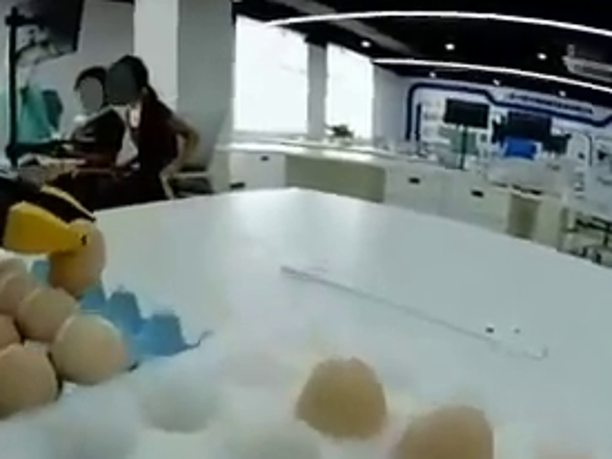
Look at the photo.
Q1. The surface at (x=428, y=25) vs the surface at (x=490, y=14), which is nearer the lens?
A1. The surface at (x=490, y=14).

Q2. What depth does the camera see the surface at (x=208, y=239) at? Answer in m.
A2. 0.64 m.

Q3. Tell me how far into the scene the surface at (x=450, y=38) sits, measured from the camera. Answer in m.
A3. 6.30 m.

